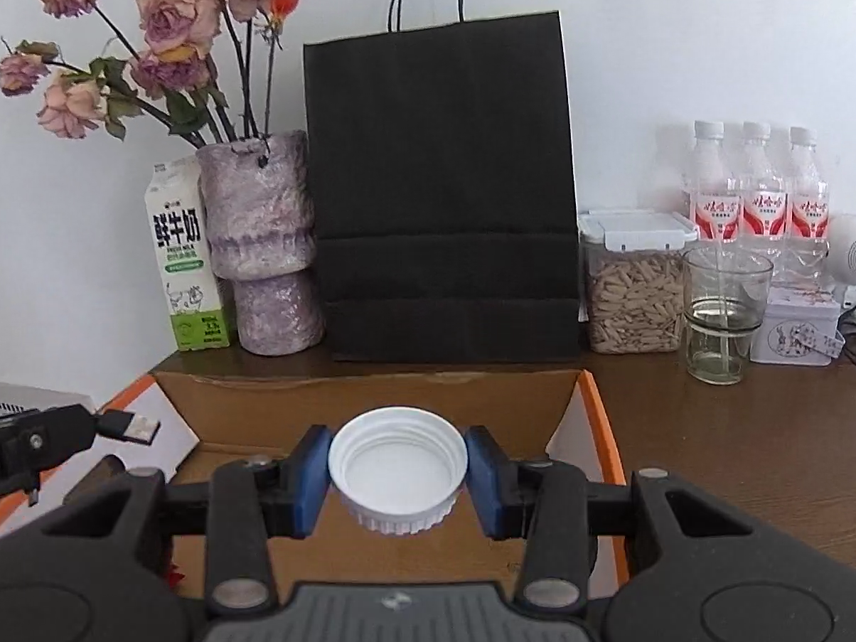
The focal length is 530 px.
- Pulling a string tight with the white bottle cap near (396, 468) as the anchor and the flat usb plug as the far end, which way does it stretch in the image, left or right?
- left
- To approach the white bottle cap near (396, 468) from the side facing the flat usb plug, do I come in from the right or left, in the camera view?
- left
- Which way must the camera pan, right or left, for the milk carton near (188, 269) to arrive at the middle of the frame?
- left
